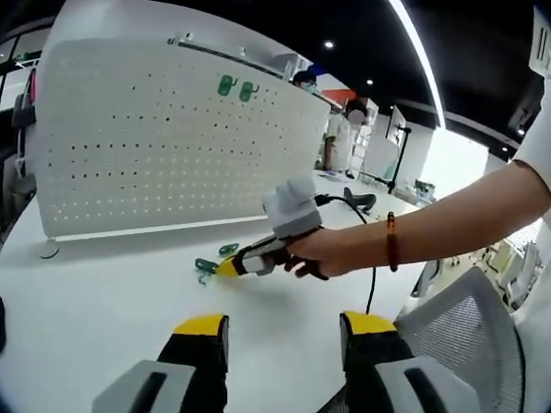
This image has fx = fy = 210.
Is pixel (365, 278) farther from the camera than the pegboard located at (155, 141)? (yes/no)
yes
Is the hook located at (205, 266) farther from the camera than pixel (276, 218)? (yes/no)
yes
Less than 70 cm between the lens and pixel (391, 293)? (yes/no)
yes
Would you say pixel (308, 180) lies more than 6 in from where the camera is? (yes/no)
yes
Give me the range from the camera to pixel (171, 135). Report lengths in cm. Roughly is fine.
35 cm
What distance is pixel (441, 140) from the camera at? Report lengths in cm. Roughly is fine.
403 cm
